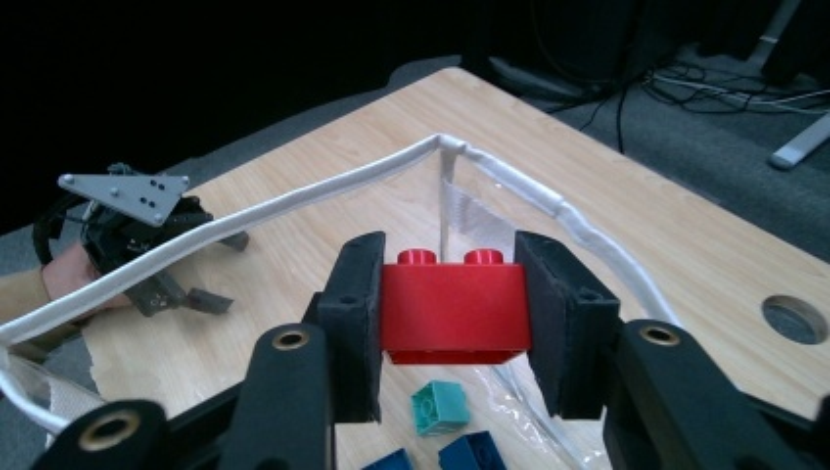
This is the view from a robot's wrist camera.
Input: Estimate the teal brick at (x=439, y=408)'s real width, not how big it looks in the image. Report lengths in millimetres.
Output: Probably around 45 millimetres.
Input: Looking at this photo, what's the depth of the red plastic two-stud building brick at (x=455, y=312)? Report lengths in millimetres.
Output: About 92 millimetres from the camera.
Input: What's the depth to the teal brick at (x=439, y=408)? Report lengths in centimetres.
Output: Maybe 31.3 centimetres.
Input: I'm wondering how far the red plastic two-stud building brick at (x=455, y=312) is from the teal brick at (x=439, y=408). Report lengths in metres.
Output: It comes to 0.247 metres.
